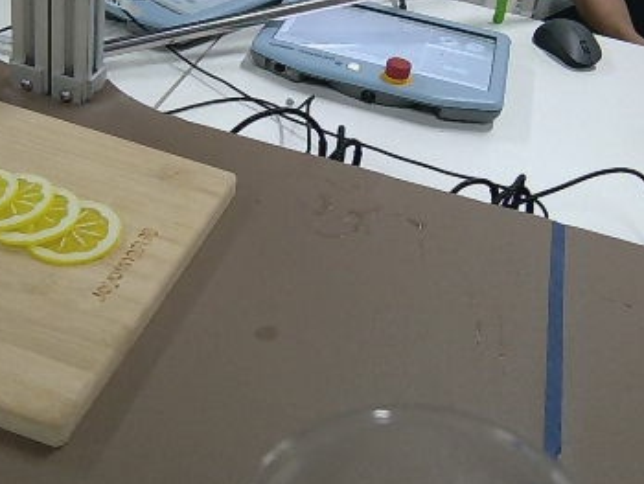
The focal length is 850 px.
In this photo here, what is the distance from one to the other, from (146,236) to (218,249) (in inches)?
1.99

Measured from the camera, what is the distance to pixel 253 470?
429 mm

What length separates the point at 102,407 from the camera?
0.443 metres

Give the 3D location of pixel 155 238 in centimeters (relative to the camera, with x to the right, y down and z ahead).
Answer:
(-10.2, -0.2, 52.4)

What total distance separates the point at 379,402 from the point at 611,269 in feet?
0.751

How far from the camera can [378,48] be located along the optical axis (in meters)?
0.999

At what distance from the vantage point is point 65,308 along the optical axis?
467 mm

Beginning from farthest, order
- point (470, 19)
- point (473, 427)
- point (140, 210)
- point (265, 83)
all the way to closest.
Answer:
point (470, 19), point (265, 83), point (140, 210), point (473, 427)

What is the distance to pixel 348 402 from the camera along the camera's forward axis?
1.549ft

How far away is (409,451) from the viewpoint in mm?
407

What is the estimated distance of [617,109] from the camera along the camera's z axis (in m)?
1.047

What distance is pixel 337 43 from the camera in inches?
39.17

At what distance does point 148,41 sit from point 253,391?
56.8cm

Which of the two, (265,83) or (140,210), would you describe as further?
(265,83)

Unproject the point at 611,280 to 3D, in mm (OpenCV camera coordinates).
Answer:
(202, 27, 598)

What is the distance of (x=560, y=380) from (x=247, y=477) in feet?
0.661

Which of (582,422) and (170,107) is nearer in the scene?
(582,422)

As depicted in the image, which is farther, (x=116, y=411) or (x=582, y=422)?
(x=582, y=422)

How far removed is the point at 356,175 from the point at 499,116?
0.390 meters

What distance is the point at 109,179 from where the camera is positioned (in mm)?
560

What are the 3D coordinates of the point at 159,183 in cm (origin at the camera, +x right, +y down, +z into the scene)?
(-10.9, -3.9, 56.8)

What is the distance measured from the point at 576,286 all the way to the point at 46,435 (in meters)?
0.355

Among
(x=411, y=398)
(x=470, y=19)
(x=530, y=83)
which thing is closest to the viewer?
(x=411, y=398)
